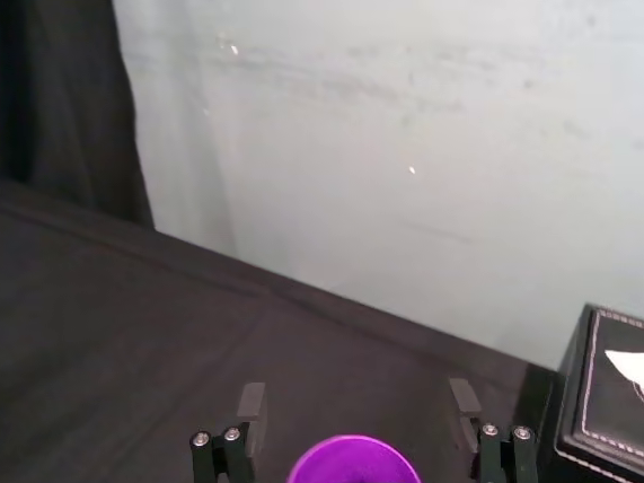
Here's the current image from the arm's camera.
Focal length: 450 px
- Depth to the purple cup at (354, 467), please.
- 231 mm
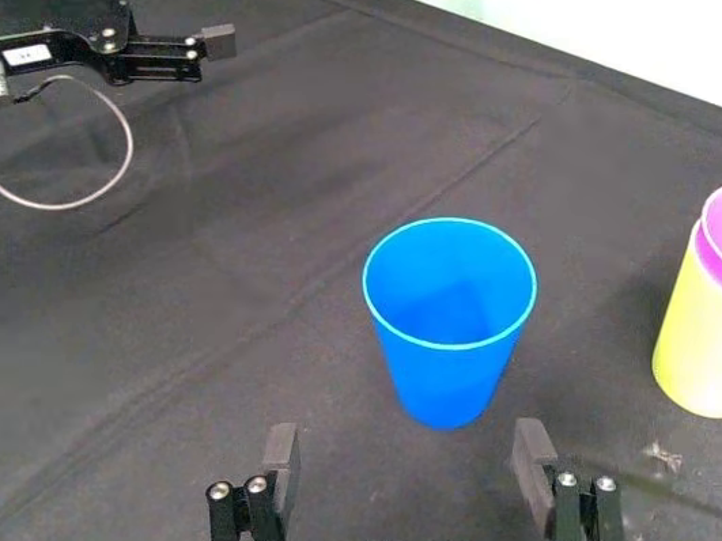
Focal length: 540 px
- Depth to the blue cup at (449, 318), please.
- 257 mm
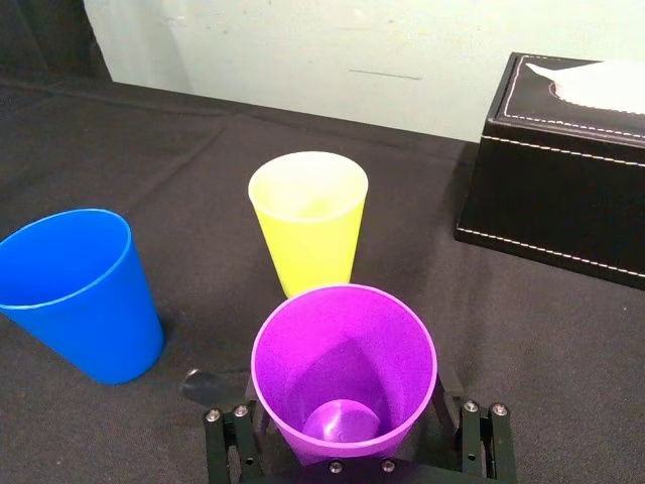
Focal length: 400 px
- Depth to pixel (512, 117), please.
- 230 mm
